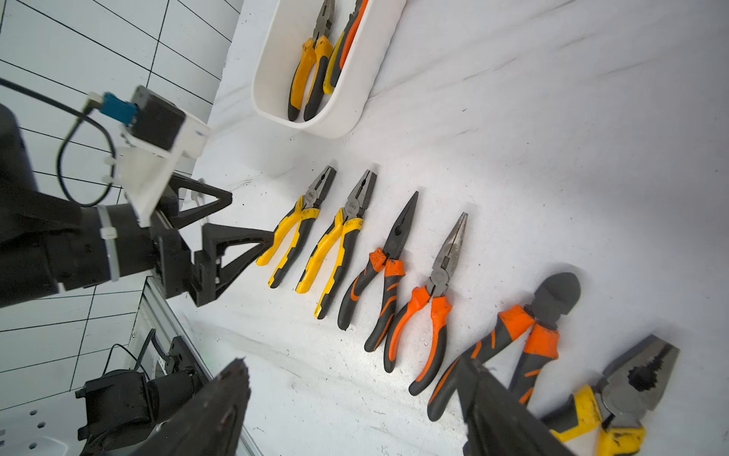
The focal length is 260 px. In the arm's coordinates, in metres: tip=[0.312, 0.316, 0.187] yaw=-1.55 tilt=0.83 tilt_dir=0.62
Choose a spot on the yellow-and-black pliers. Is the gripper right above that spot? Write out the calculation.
Yellow-and-black pliers: pixel (305, 212)
Spot straight below the gripper: (452, 319)
Error right in the picture ~ -0.174 m
Error up in the picture ~ 0.115 m
Picture right, in the arm's axes = (cos(yaw), sin(yaw)) = (cos(-1.55), sin(-1.55)) = (0.021, -1.000)
Picture up, in the arm's axes = (-sin(yaw), cos(yaw)) = (1.000, 0.021)
Move = error right * picture right + error up * picture up = -0.174 * (0.021, -1.000) + 0.115 * (1.000, 0.021) = (0.111, 0.176) m
Target = tip + move = (0.312, 0.316) + (0.111, 0.176) = (0.423, 0.492) m
Length of the move = sqrt(0.111**2 + 0.176**2) = 0.208 m
Lined up (within 0.02 m)? 0.208 >= 0.02, so no
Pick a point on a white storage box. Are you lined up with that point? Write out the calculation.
White storage box: pixel (294, 16)
Spot straight below the gripper: (452, 319)
Error right in the picture ~ -0.175 m
Error up in the picture ~ 0.372 m
Picture right, in the arm's axes = (cos(yaw), sin(yaw)) = (cos(-1.55), sin(-1.55)) = (0.021, -1.000)
Picture up, in the arm's axes = (-sin(yaw), cos(yaw)) = (1.000, 0.021)
Move = error right * picture right + error up * picture up = -0.175 * (0.021, -1.000) + 0.372 * (1.000, 0.021) = (0.368, 0.183) m
Target = tip + move = (0.312, 0.316) + (0.368, 0.183) = (0.680, 0.499) m
Length of the move = sqrt(0.368**2 + 0.183**2) = 0.411 m
Lined up (within 0.02 m)? 0.411 >= 0.02, so no
